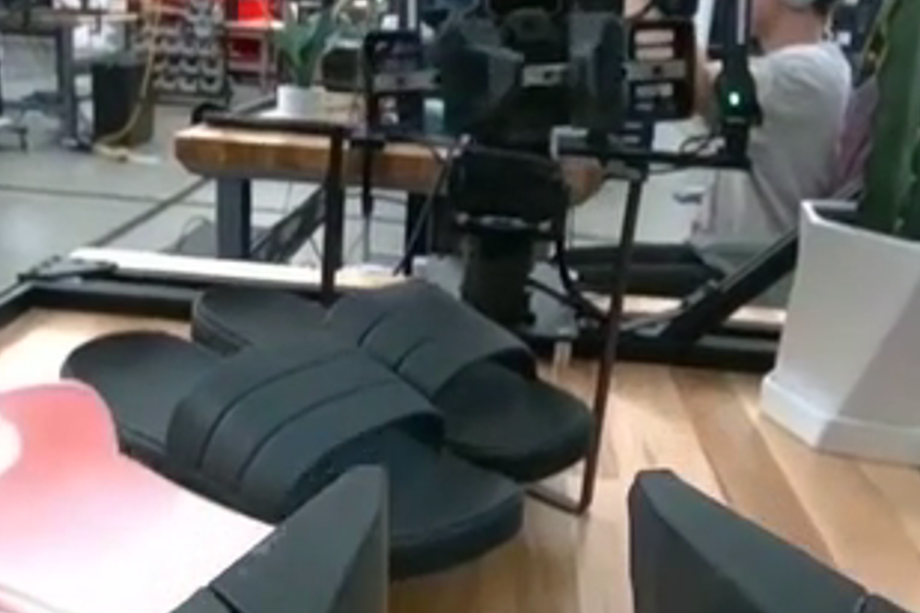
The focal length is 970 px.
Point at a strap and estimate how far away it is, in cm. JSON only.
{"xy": [281, 421], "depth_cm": 37.0}
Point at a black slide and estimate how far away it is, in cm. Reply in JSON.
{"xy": [519, 427], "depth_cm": 44.0}
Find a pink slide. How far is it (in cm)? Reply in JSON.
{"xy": [7, 504], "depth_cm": 33.2}
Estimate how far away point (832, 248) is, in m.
0.601
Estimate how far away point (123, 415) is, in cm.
41.6
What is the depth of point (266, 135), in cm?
189.6
